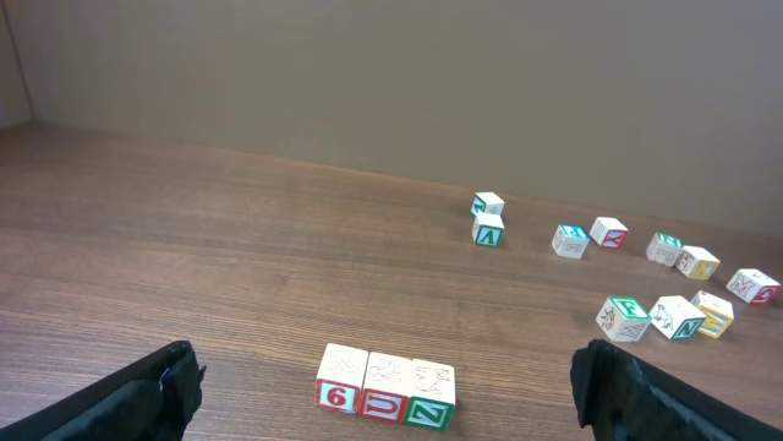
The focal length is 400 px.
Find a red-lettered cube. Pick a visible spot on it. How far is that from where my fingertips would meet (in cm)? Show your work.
Where the fingertips would meet: at (389, 362), depth ≈ 9.5 cm
Red-lettered cube: at (344, 361), depth ≈ 26.5 cm
Forward = object depth − fingertip depth = 26.5 − 9.5 = 17.0 cm
Right of the fingertips ≈ -3.2 cm
Down from the fingertips ≈ 6.0 cm
Distance = √(forward² + right² + down²) = √(17.0² + (-3.2)² + 6.0²) = 18.3 cm
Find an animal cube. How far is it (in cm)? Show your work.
Location: (678, 317)
Opposite edges: (663, 334), (687, 301)
Apparent span = √((687 − 663)² + (334 − 301)²) = 41 px
Real span ≈ 4.0 cm
Depth = focal length × real span / apparent span = 400 × 4.0 / 41 = 39.0 cm
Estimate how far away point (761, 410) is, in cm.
32.7
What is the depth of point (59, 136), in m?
0.551
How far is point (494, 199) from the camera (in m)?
0.534
